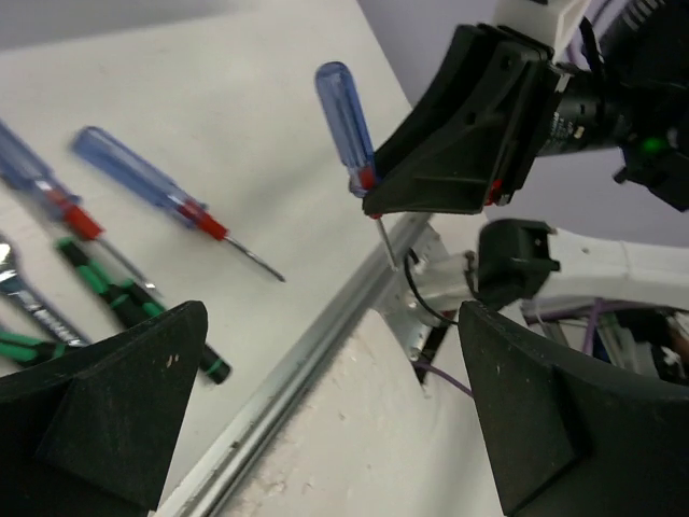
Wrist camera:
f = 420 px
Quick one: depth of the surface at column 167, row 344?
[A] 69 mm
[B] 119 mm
[B]

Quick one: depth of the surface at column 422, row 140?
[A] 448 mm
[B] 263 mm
[B]

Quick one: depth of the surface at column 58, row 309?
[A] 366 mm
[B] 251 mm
[B]

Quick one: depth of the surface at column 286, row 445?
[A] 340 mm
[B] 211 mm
[A]

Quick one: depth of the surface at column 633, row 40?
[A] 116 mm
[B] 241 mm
[B]

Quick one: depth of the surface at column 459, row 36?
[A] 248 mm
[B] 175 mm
[A]

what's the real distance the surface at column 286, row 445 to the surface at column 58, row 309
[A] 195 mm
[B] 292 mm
[A]

